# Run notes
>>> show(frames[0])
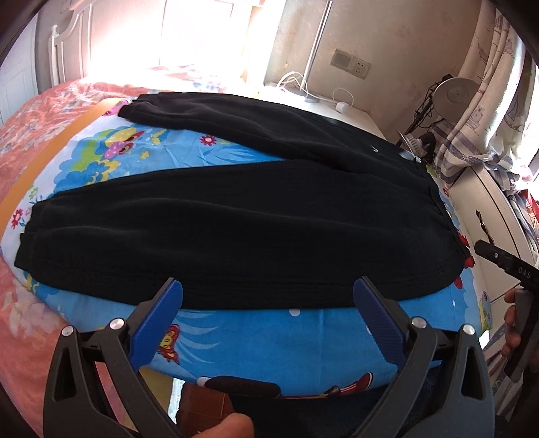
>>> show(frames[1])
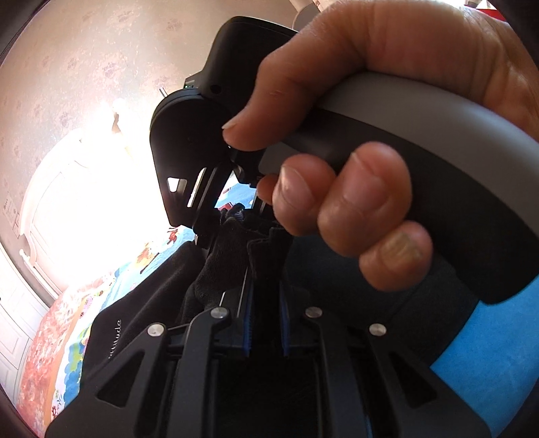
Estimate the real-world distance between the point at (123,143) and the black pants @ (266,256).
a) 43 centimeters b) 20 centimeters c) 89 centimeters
c
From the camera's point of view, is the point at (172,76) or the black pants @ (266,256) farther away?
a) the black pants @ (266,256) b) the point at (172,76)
b
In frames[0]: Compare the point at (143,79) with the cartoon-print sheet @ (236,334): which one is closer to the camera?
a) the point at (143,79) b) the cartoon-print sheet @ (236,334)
b
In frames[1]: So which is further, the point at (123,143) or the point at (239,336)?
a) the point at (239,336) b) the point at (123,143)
b
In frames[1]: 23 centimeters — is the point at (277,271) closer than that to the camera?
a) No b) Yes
b
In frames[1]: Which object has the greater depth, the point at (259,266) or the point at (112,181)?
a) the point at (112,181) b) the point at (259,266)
a
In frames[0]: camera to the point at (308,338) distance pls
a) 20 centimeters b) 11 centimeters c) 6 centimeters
a
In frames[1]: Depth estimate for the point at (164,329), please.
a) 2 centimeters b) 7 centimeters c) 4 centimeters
b
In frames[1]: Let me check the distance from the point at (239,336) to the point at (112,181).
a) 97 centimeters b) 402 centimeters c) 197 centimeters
a
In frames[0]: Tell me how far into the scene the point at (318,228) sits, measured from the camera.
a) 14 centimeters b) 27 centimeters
b
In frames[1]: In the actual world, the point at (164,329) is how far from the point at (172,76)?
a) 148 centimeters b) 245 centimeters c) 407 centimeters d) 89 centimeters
d
